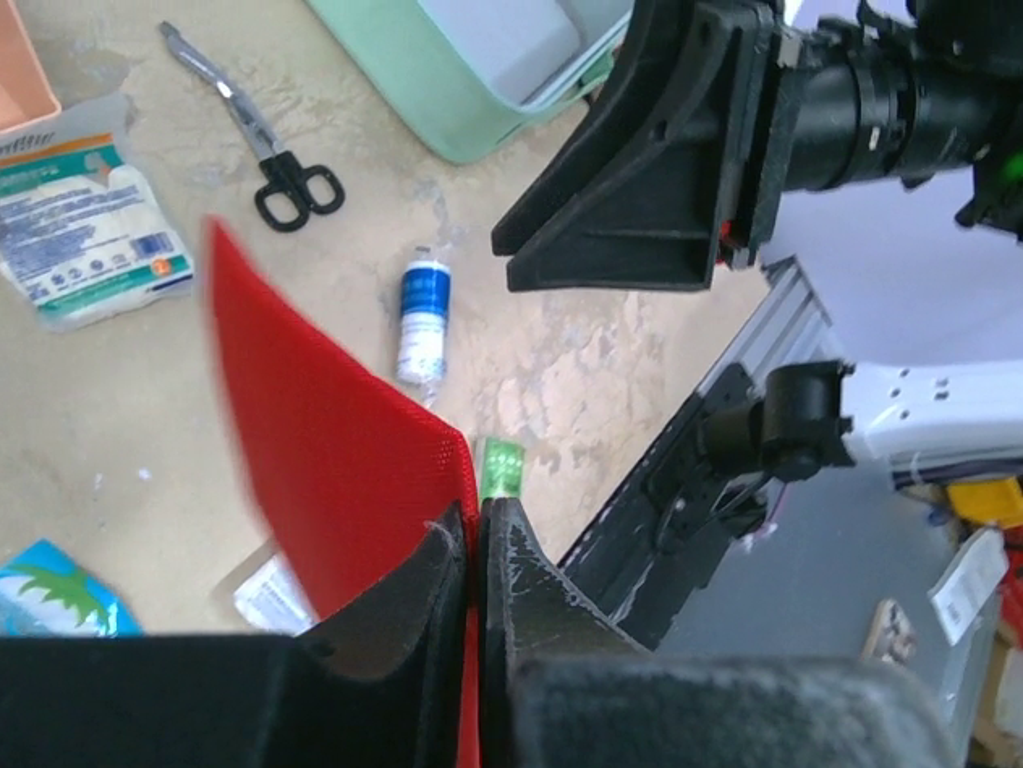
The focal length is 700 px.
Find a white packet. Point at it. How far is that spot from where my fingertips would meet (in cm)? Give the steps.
Where the fingertips would meet: at (488, 513), depth ≈ 14.8 cm
White packet: at (44, 185), depth ≈ 36.3 cm
Forward = object depth − fingertip depth = 36.3 − 14.8 = 21.5 cm
Right of the fingertips ≈ -24.6 cm
Down from the fingertips ≈ -13.6 cm
Straight-line distance = √(forward² + right² + down²) = √(21.5² + (-24.6)² + (-13.6)²) = 35.4 cm
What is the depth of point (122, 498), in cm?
36.3
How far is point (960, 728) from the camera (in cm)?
83.3
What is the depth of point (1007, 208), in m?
0.271
